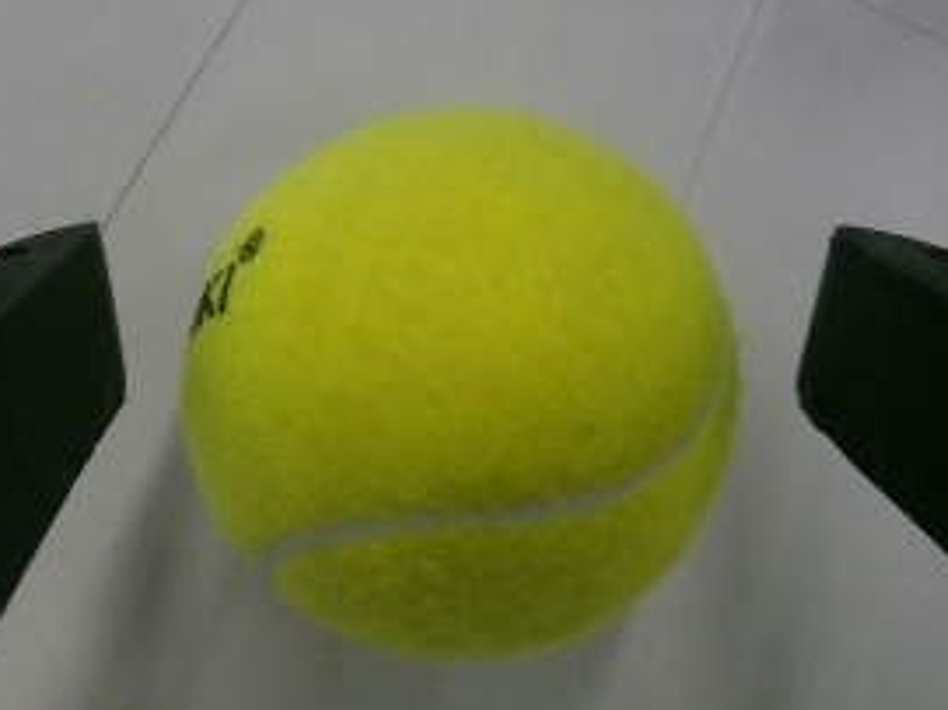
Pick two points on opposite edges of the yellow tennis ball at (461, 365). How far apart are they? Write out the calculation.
Actual span ≈ 5.6 cm
Opposite edges: (461, 110), (461, 655)
Span in pixels = 655 - 110 = 545 px
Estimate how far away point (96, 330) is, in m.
0.085
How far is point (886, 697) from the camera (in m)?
0.127
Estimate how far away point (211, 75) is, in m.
0.139
